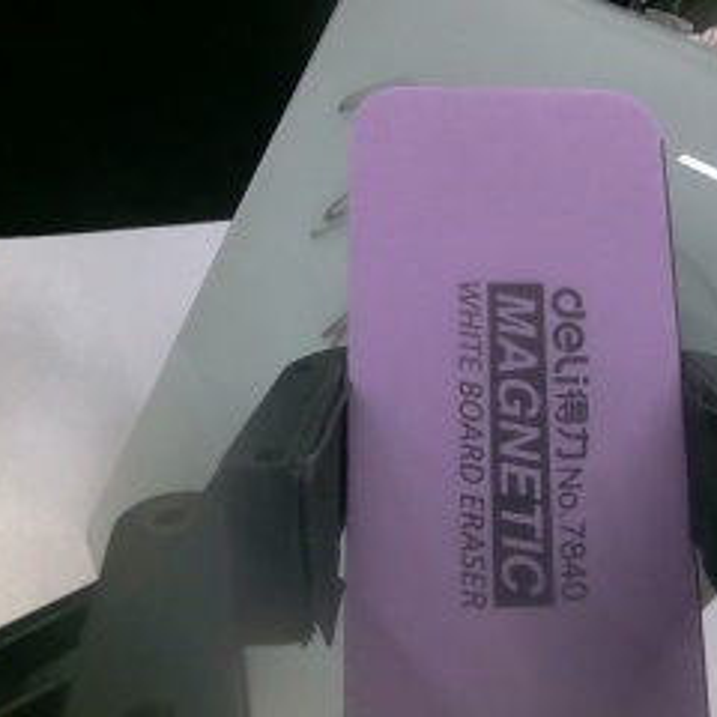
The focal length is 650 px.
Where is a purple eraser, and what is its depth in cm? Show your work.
Location: (521, 610)
Edges: (351, 403), (679, 403)
Apparent span = 679 - 351 = 328 px
Actual span ≈ 4.6 cm
Depth = focal length × actual span / apparent span = 650 × 4.6 / 328 = 9.1 cm
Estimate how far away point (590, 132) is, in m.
0.096
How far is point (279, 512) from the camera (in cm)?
7.2
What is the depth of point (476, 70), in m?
0.188
